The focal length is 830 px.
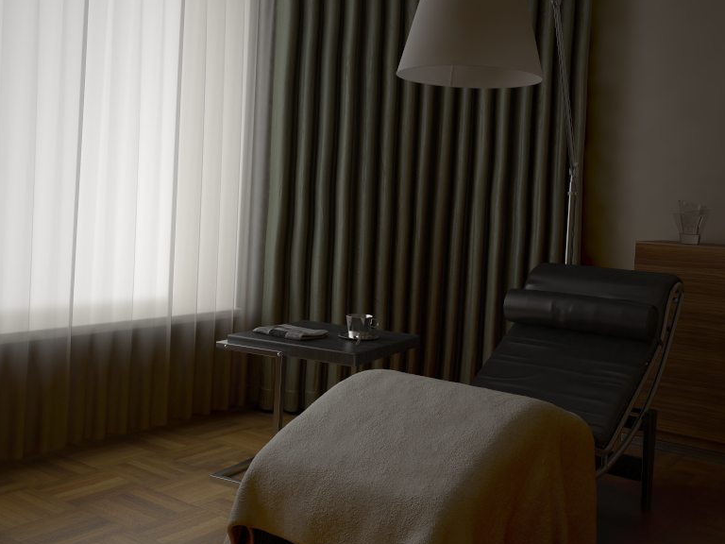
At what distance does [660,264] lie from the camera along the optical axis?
3583 millimetres

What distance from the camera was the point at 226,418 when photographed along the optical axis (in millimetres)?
3820

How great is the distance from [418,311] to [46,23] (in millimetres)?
2046

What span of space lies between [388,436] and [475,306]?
6.59 ft

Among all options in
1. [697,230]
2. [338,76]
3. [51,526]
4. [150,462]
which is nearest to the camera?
[51,526]

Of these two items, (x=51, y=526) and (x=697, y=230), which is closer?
(x=51, y=526)

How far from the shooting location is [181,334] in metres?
3.62

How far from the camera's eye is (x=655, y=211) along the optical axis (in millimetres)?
4019

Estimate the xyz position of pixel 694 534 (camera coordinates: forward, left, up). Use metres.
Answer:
(2.70, -1.07, -0.84)

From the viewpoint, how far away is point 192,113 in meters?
3.53

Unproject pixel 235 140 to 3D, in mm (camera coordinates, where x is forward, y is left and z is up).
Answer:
(3708, 566, 587)

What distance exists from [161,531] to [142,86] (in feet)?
5.60

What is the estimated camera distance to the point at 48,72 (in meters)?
2.99

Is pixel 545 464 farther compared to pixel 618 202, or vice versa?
pixel 618 202

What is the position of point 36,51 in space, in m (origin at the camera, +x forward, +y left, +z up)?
(2.90, 1.14, 0.77)

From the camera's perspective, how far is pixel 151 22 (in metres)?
3.32

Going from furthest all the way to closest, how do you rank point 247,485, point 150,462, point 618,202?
point 618,202
point 150,462
point 247,485

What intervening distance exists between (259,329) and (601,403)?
1.21 meters

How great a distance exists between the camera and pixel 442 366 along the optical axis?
412cm

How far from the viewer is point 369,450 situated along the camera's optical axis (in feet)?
6.83

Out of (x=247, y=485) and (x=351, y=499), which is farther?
(x=247, y=485)

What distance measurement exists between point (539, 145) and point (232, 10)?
157 centimetres

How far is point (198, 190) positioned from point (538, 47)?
177 cm
